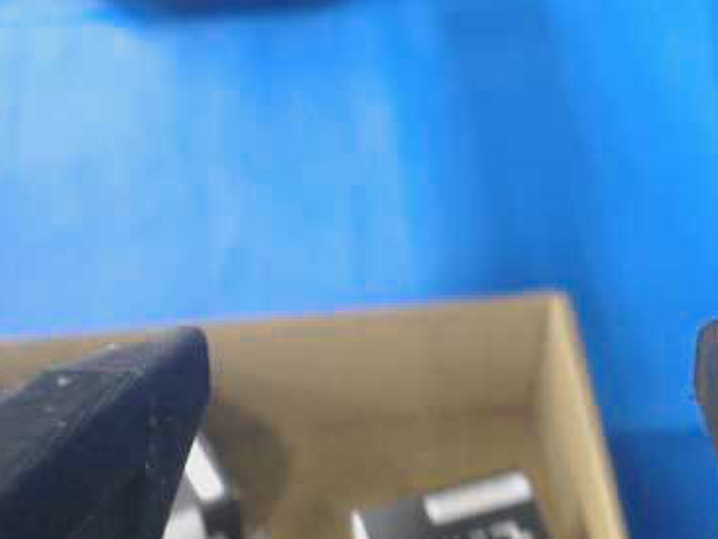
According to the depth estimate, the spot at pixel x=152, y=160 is 587 millimetres from the camera.
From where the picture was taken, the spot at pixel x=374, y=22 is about 647 millimetres away.
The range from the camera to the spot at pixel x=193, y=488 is 418 millimetres.
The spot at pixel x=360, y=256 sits 551 millimetres from the camera.
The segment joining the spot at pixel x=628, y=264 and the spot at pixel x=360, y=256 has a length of 116 millimetres.
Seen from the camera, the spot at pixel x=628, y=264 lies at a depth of 548 millimetres.
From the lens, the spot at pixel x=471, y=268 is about 547 millimetres away.
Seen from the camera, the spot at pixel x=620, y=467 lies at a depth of 485 millimetres.
